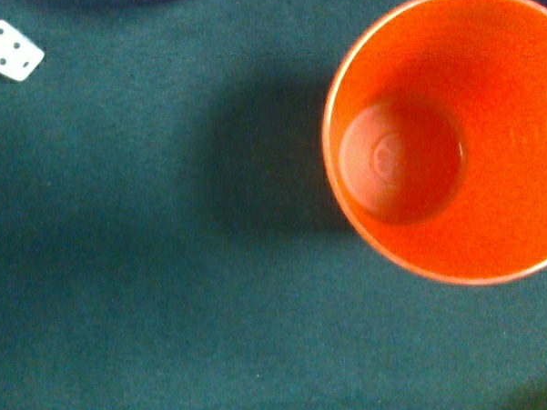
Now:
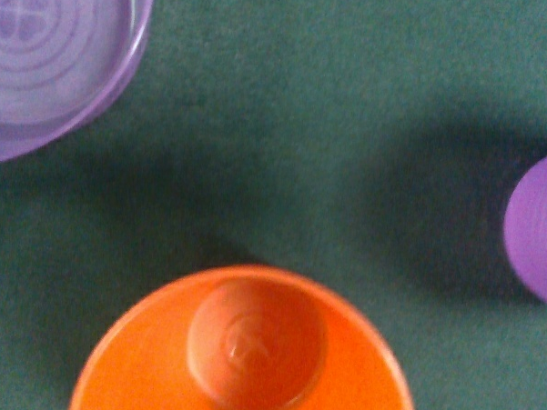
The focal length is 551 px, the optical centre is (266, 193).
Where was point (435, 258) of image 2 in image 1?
out of view
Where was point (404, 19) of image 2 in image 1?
out of view
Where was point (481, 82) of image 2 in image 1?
out of view
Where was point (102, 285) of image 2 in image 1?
[257, 119]
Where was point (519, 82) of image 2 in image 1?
out of view
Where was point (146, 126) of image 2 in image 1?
out of view
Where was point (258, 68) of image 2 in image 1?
out of view
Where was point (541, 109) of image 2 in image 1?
out of view
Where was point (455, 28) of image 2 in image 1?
out of view
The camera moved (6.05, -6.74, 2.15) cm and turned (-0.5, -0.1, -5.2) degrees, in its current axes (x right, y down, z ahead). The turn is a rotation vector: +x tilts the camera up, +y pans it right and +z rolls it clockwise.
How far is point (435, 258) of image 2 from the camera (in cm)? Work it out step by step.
Match in image 1: out of view, so can't triangulate
Estimated depth ≈ 20.4 cm
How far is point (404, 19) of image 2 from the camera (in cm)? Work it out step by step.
Match in image 1: out of view, so can't triangulate
Estimated depth ≈ 20.5 cm
